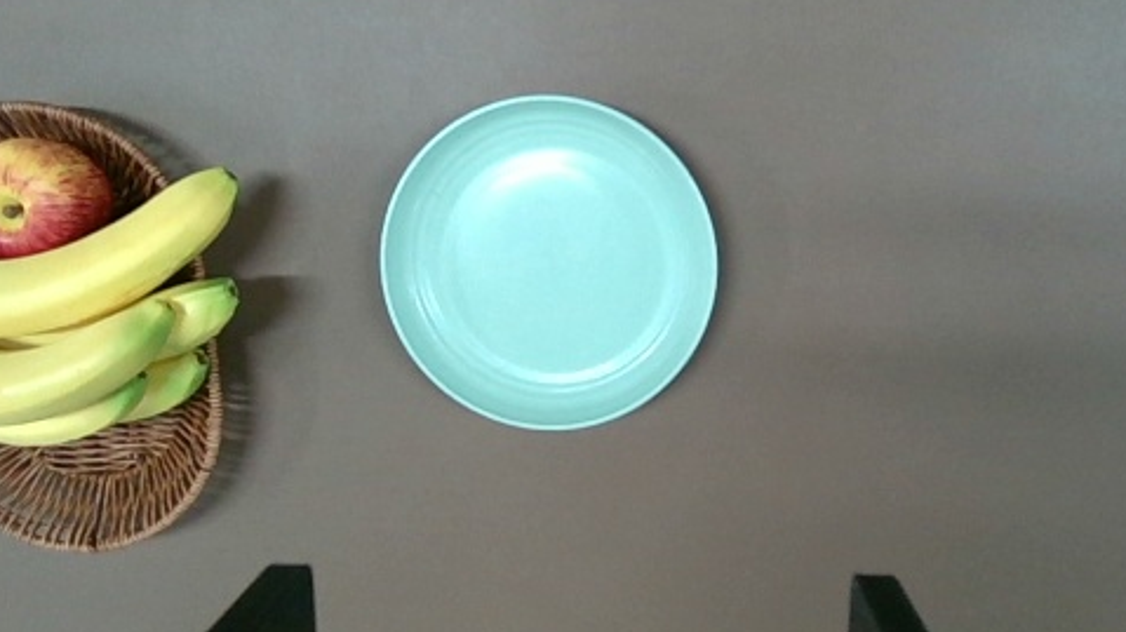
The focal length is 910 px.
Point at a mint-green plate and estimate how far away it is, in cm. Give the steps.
Position in the image: (548, 261)
Endpoints: (379, 263), (718, 263)
Size in the image = 718 - 379 = 339 px
True size: about 20.0 cm
Depth = focal length * true size / size in the image = 910 * 20.0 / 339 = 53.7 cm
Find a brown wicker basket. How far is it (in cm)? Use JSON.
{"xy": [95, 494], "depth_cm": 58.6}
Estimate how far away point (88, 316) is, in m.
0.494
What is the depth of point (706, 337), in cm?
56.2
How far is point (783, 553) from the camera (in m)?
0.585
